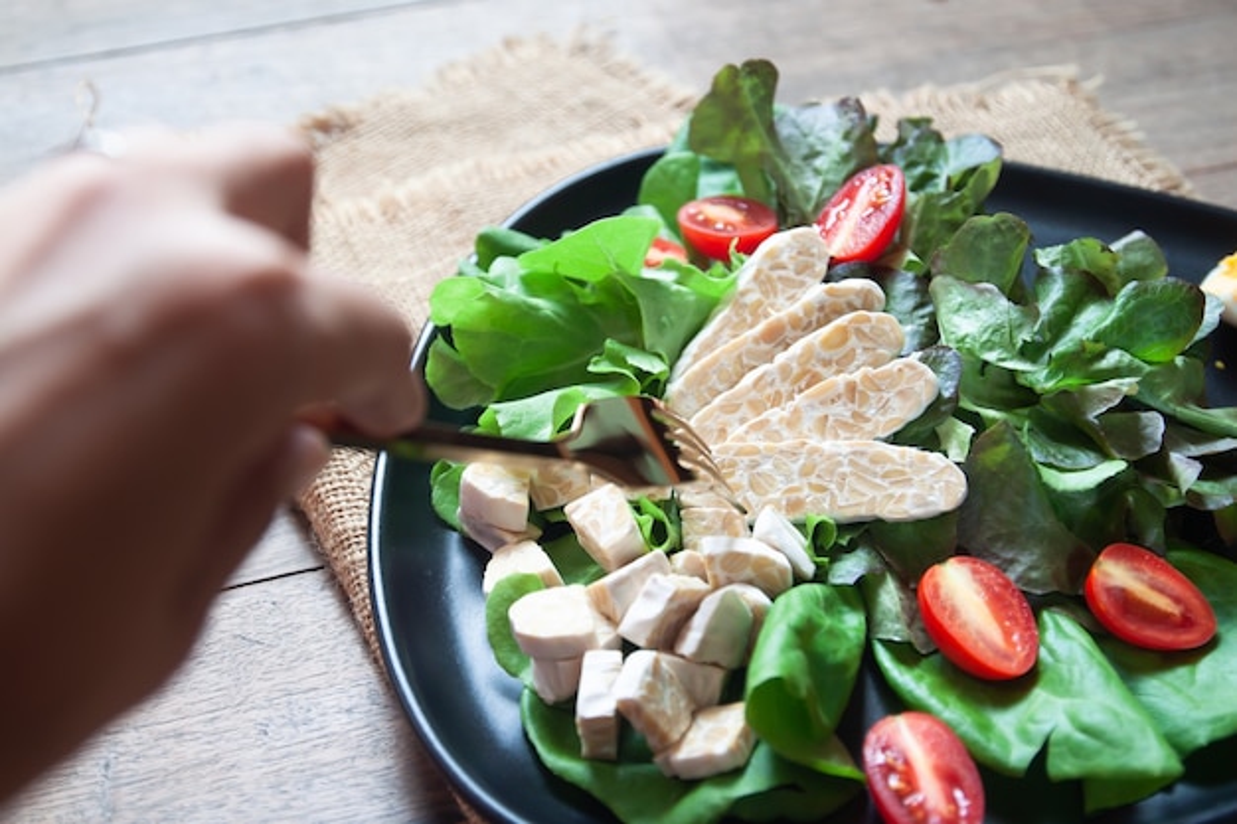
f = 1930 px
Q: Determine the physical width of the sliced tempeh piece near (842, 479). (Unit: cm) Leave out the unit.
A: 2.3
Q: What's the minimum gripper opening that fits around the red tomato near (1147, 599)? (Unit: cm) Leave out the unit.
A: 2.4
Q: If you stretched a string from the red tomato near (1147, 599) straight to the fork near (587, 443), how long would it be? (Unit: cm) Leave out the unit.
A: 15.9
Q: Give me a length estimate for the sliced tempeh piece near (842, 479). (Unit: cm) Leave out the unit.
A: 7.1
